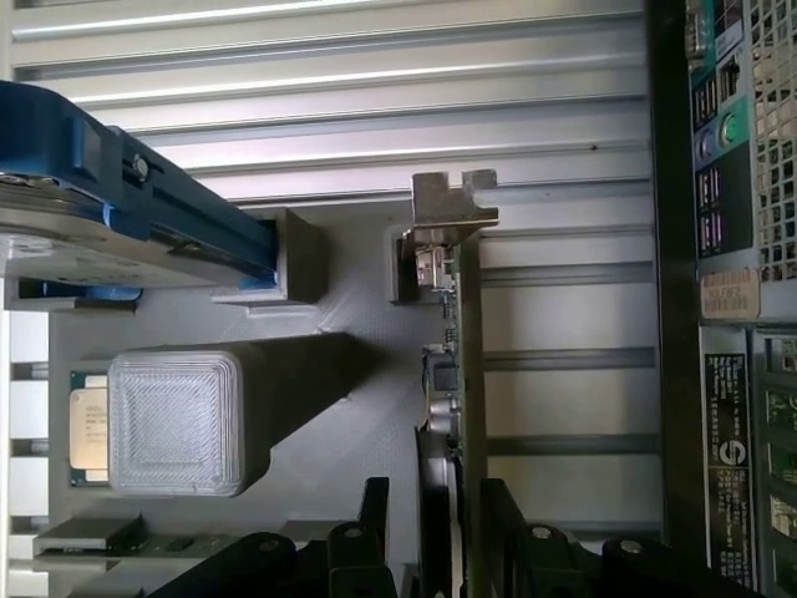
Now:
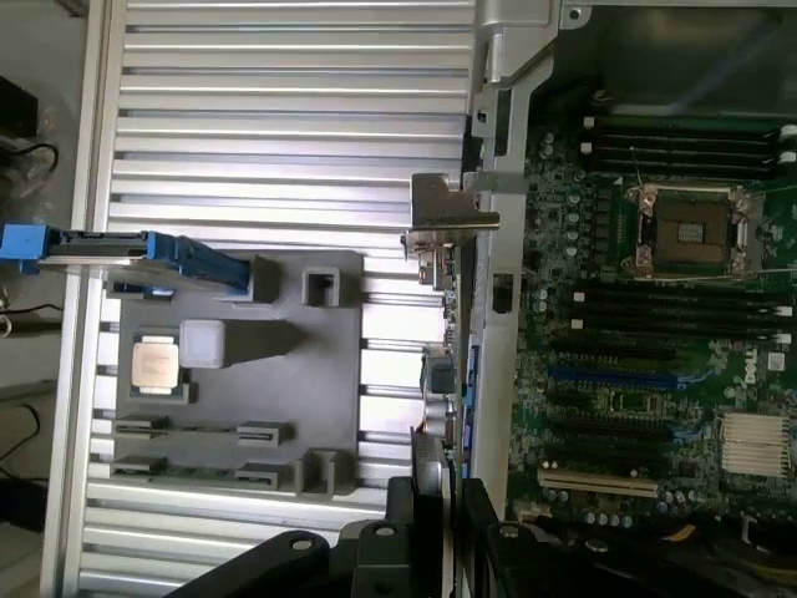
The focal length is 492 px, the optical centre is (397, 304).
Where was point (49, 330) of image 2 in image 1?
out of view
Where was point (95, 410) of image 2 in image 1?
[14, 519]
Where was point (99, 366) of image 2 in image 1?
[15, 442]
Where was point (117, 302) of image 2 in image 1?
[42, 321]
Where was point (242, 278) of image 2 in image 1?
[264, 257]
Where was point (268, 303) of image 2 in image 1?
[310, 303]
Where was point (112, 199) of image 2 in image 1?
hidden
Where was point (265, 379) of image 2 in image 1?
[316, 443]
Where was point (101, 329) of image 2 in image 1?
[15, 376]
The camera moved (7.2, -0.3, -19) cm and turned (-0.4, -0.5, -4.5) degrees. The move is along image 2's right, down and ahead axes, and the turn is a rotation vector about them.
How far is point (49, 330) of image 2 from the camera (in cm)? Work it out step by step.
Match in image 1: out of view, so can't triangulate
Depth by eye ≈ 60.9 cm
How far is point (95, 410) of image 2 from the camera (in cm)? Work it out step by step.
Match in image 1: (14, 519)
Lens distortion: small
Corrected for the turn = (14, 519) rotated by (0.4, 0.5, 4.5) degrees = (7, 483)
Disparity in x = 7 − 95 = -88 px
Pixels from centre = 7 − 397 = -390 px
Depth = (focal length × move right − pixels from centre × move ahead) / disparity = (492 × 7.2 − (-390) × (-19)) / (-88) = (3542.4 − 7410) / (-88) = -3867.6 / (-88) = 43.9 cm
